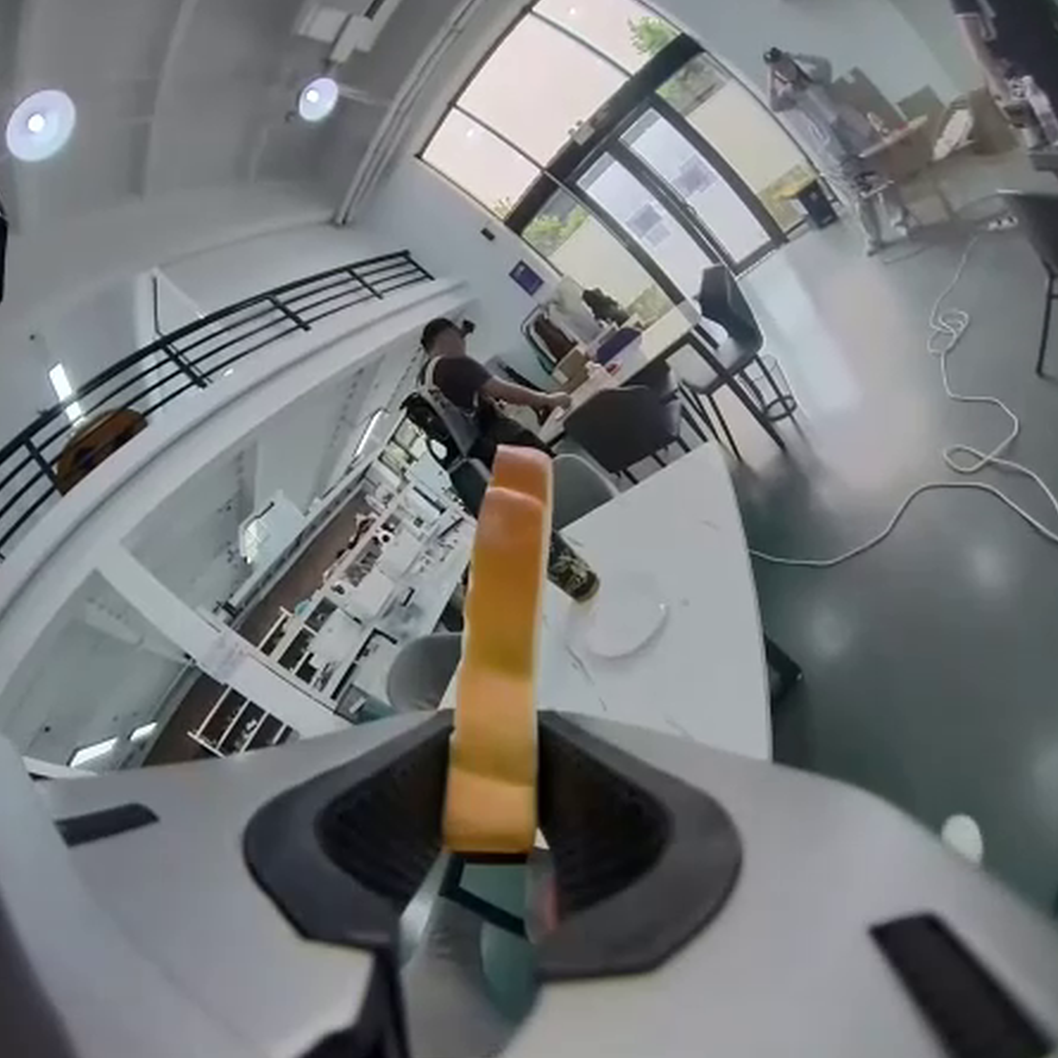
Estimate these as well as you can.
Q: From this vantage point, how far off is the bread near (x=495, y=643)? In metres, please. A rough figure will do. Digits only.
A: 0.10
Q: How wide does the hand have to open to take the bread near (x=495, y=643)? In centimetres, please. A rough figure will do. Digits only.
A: 2
